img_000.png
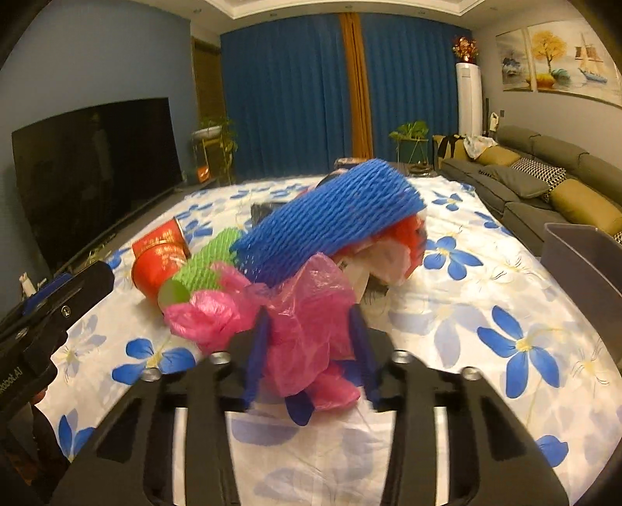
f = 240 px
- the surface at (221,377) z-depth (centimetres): 6.9
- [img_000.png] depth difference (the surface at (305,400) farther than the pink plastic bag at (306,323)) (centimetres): 2.8
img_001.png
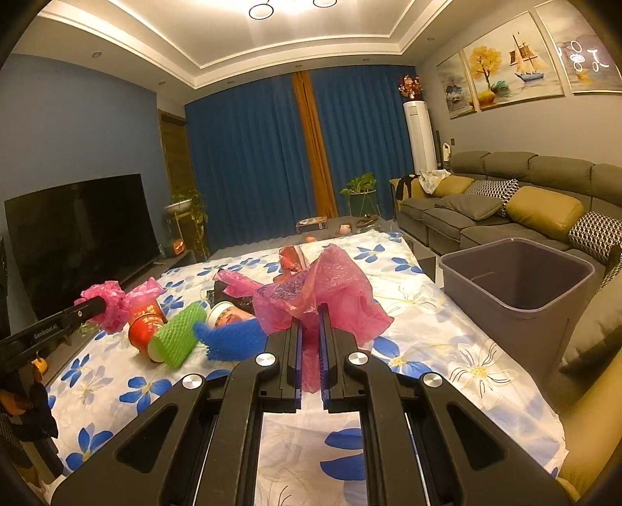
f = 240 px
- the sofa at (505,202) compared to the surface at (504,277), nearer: surface at (504,277)
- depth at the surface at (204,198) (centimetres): 321.8
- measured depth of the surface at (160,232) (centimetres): 211.0
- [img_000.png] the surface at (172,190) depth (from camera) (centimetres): 173.0
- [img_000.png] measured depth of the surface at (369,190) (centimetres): 17.3
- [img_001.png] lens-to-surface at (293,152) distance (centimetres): 305.8
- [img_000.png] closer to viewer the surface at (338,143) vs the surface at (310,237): surface at (310,237)
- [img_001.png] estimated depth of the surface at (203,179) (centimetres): 313.3
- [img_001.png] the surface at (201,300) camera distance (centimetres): 50.3
